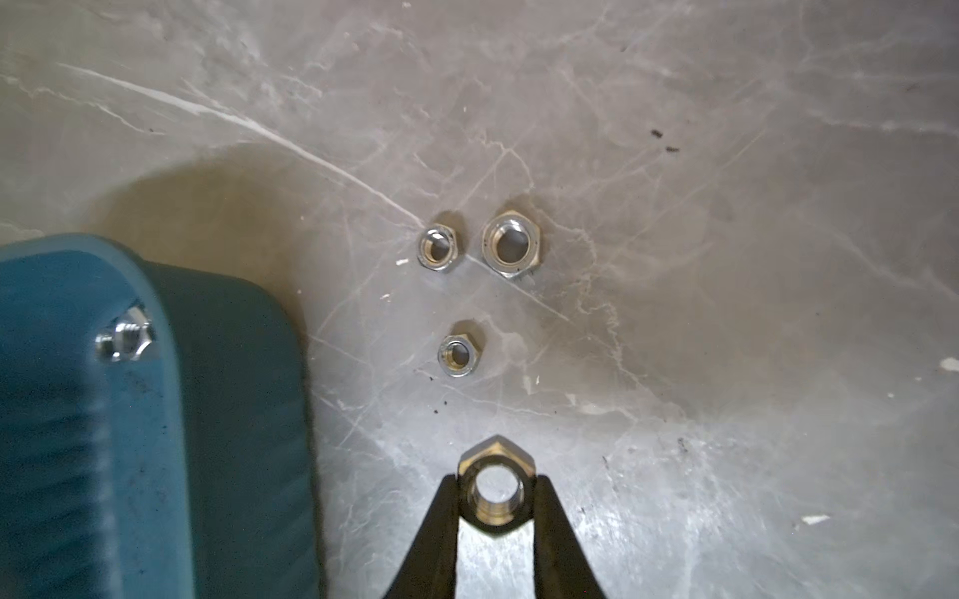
breadth of the small nut at (457, 354) = 1.8 cm
